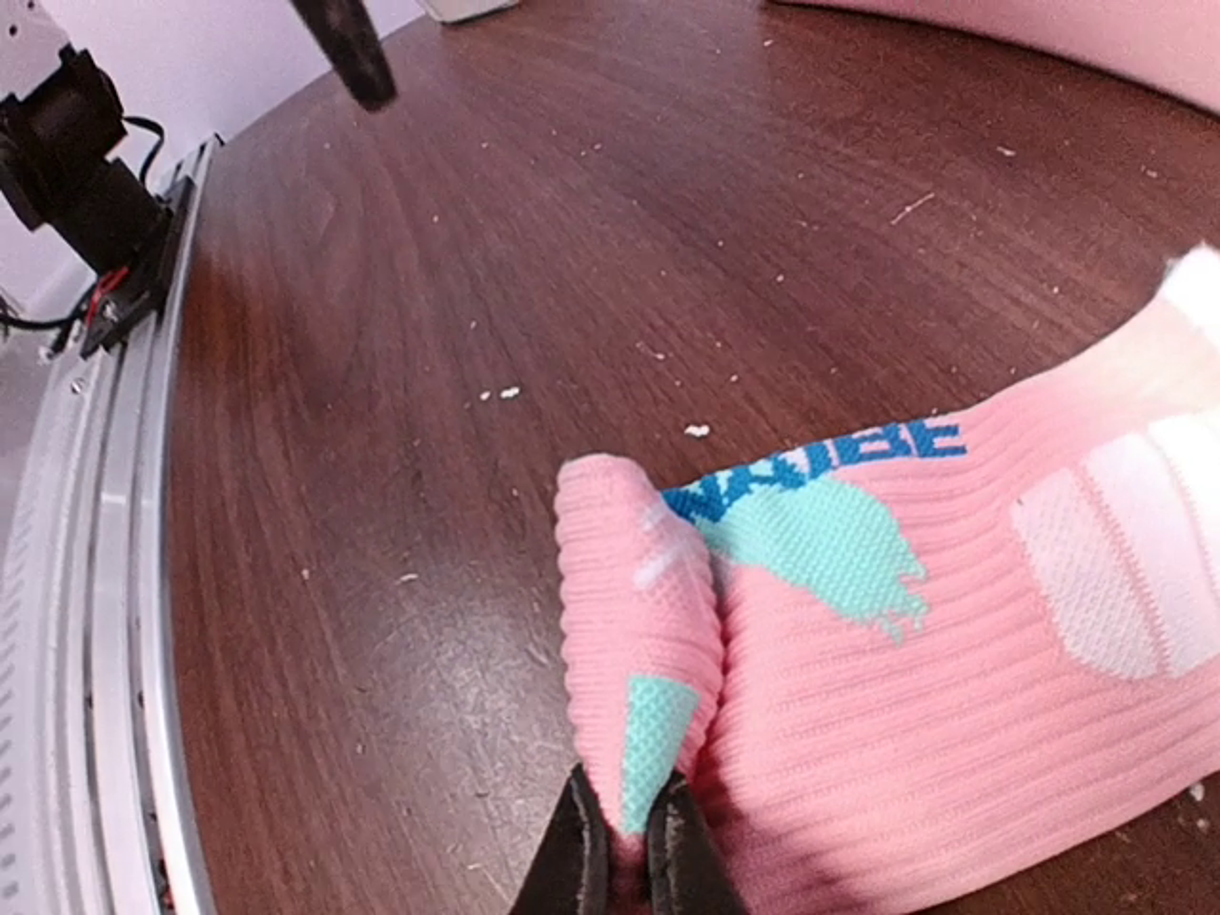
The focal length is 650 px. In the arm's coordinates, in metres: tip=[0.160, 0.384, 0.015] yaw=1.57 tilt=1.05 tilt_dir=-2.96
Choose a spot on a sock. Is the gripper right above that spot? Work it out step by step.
Sock: at (917, 649)
Where the gripper would land: (645, 802)
Error right in the image ≈ 0.047 m
Error up in the image ≈ 0.018 m
Image right, in the arm's axes = (cos(yaw), sin(yaw)) = (cos(1.57), sin(1.57)) = (0.001, 1.000)
Image up, in the arm's axes = (-sin(yaw), cos(yaw)) = (-1.000, 0.001)
Move = error right × image right + error up × image up = 0.047 × (0.001, 1.000) + 0.018 × (-1.000, 0.001) = (-0.018, 0.047) m
Goal = tip + move = (0.160, 0.384) + (-0.018, 0.047) = (0.142, 0.431) m
Distance to move = √((-0.018)² + 0.047²) = 0.050 m
Lined up (within 0.02 m)? 0.050 ≥ 0.02, so no
